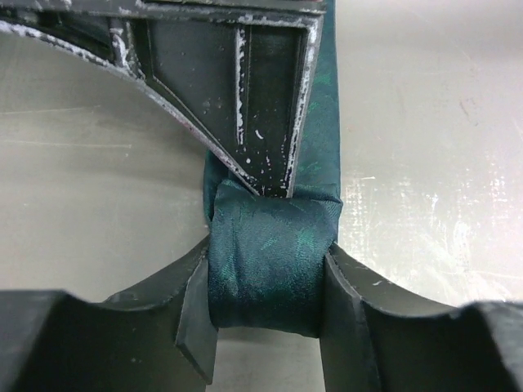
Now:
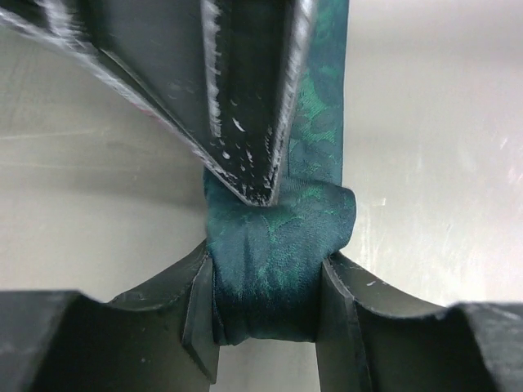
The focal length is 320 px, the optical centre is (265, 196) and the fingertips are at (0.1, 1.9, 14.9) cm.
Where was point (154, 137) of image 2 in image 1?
[146, 115]
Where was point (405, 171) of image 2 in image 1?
[391, 148]
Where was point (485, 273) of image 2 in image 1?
[469, 242]
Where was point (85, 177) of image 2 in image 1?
[74, 154]
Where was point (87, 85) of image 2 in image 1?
[74, 65]
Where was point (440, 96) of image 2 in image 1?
[419, 83]
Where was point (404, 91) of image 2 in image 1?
[387, 78]
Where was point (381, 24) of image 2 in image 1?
[364, 17]
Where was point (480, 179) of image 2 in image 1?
[458, 155]
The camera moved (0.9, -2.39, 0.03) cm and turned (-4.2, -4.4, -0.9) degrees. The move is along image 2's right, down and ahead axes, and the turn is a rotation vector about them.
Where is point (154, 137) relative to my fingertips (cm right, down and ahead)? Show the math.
Match in image 1: (146, 115)
Lens distortion: small
Corrected for the turn = (146, 115) rotated by (4.2, 4.4, 0.9) degrees = (172, 90)
Shift in y = 90 − 137 = -47 px
Pixels from centre = 90 − 196 = -106 px
Depth = (focal length × move down − pixels from centre × move ahead) / shift = (320 × (-2.39) − (-106) × 0.03) / (-47) = (-764.8 − (-3.18)) / (-47) = -761.62 / (-47) = 16.2 cm
Right of the camera = (x − centre x) × depth / focal length = (154 − 265) × 16.2 / 320 = -5.6 cm
Down from the camera = (y − centre y) × depth / focal length = (137 − 196) × 16.2 / 320 = -3.0 cm
From the fingertips = (right, down, depth) − fingertips = (-5.6, -3.0, 16.2) − (0.1, 1.9, 14.9) = (-5.7, -4.9, 1.3) cm
Would the fingertips close on that exact spot? no
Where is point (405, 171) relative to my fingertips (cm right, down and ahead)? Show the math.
Match in image 1: (391, 148)
Lens distortion: small
Corrected for the turn = (391, 148) rotated by (4.2, 4.4, 0.9) degrees = (423, 124)
Shift in y = 124 − 171 = -47 px
Pixels from centre = 124 − 196 = -72 px
Depth = (focal length × move down − pixels from centre × move ahead) / shift = (320 × (-2.39) − (-72) × 0.03) / (-47) = (-764.8 − (-2.16)) / (-47) = -762.64 / (-47) = 16.2 cm
Right of the camera = (x − centre x) × depth / focal length = (405 − 265) × 16.2 / 320 = 7.1 cm
Down from the camera = (y − centre y) × depth / focal length = (171 − 196) × 16.2 / 320 = -1.3 cm
From the fingertips = (right, down, depth) − fingertips = (7.1, -1.3, 16.2) − (0.1, 1.9, 14.9) = (7.0, -3.2, 1.3) cm
Would the fingertips close on that exact spot? no
